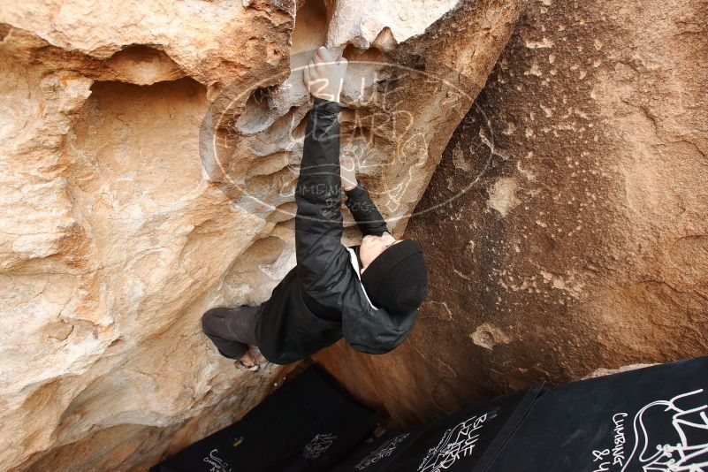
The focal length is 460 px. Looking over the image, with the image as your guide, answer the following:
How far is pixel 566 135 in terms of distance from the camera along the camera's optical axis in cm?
114

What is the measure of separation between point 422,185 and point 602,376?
0.71m

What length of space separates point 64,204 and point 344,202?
2.39 feet

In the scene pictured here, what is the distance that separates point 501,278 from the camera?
1380 millimetres

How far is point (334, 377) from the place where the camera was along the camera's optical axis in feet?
8.34

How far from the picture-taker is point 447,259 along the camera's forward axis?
1484mm

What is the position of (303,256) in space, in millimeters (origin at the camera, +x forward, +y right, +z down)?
(992, -110, 45)

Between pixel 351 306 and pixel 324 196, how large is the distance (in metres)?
0.25

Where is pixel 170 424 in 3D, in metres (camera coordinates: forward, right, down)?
(1.85, -0.75, 0.76)

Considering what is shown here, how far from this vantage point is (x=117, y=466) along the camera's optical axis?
1917 mm

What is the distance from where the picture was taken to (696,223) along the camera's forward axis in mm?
1050

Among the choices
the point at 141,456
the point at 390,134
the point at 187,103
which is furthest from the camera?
the point at 141,456

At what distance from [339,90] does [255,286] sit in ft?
2.44

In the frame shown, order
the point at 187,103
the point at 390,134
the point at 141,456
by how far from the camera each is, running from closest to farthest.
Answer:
1. the point at 187,103
2. the point at 390,134
3. the point at 141,456

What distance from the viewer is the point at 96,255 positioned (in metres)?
0.99

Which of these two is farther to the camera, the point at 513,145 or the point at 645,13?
the point at 513,145

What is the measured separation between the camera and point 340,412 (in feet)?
7.84

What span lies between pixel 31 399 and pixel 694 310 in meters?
1.65

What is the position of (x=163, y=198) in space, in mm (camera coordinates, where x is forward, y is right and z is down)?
(1018, -425, -84)

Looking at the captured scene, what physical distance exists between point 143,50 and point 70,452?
5.01ft

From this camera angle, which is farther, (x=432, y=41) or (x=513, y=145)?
(x=513, y=145)

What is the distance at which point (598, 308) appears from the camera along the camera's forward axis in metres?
1.25

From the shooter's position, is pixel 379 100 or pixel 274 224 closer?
pixel 379 100
